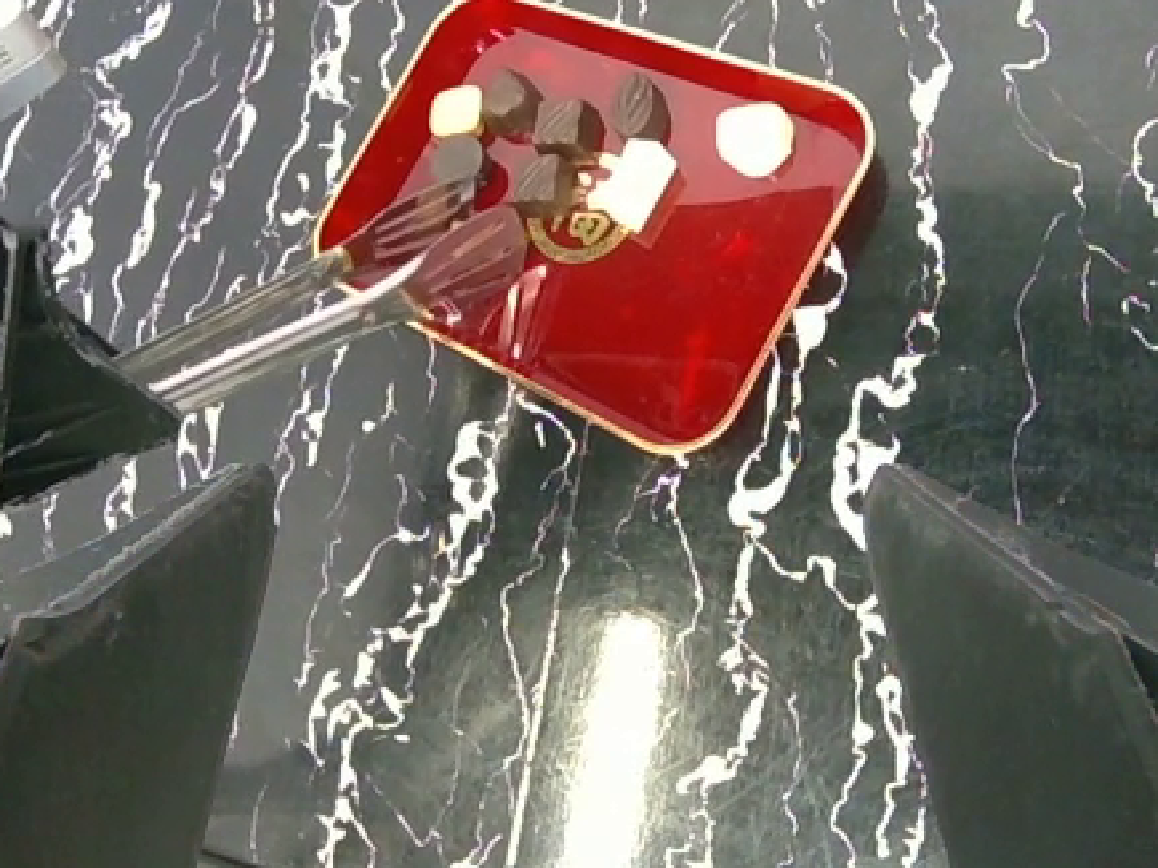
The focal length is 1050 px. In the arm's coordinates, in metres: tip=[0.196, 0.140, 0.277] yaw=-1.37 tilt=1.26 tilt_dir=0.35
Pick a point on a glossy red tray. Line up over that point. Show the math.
Glossy red tray: pixel (701, 307)
Where the gripper would land: (879, 646)
Gap right in the picture ≈ -0.059 m
Gap up in the picture ≈ 0.141 m
Picture right, in the arm's axes = (cos(yaw), sin(yaw)) = (cos(-1.37), sin(-1.37)) = (0.199, -0.980)
Picture up, in the arm's axes = (-sin(yaw), cos(yaw)) = (0.980, 0.199)
Move = gap right × picture right + gap up × picture up = -0.059 × (0.199, -0.980) + 0.141 × (0.980, 0.199) = (0.126, 0.086) m
Target = tip + move = (0.196, 0.140) + (0.126, 0.086) = (0.322, 0.226) m
Distance to move = √(0.126² + 0.086²) = 0.153 m
Lined up before moving (within 0.02 m)? 0.153 ≥ 0.02, so no
